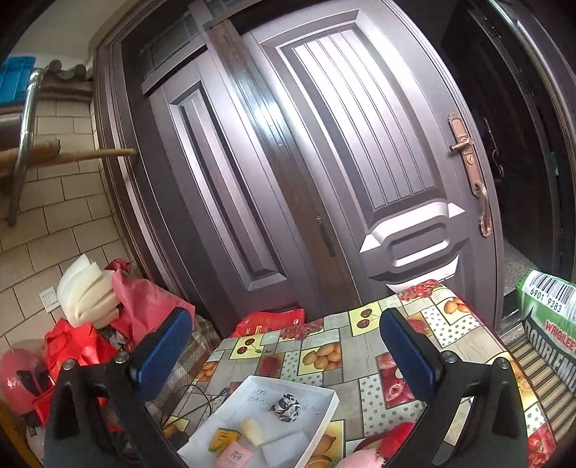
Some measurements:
- Work out how far the spot at column 205, row 95 is from the camera's viewpoint.
a. 837 mm
b. 479 mm
- a
- Q: distance between the spot at column 279, row 56 and the spot at column 316, row 368?
a. 1999 mm
b. 1134 mm
- b
- Report the depth difference of the spot at column 125, row 139 with respect to the spot at column 316, row 368.
a. 171 mm
b. 282 mm
- b
- please estimate depth for the spot at column 422, row 260
a. 1245 mm
b. 1912 mm
c. 811 mm
- c
- Q: distance between the spot at column 124, row 187 and the spot at column 205, row 95?
a. 371 mm
b. 556 mm
- b
- What is the distance between the camera and the spot at column 279, row 56?
a. 743 mm
b. 3528 mm
c. 2099 mm
d. 1248 mm
- a
- Does the spot at column 124, row 187 lie farther from the camera than the spot at column 269, row 409?
a. No
b. Yes
- b
- Measure the spot at column 269, row 409 to the spot at column 422, row 260, straight line.
a. 2735 mm
b. 1470 mm
c. 790 mm
- c
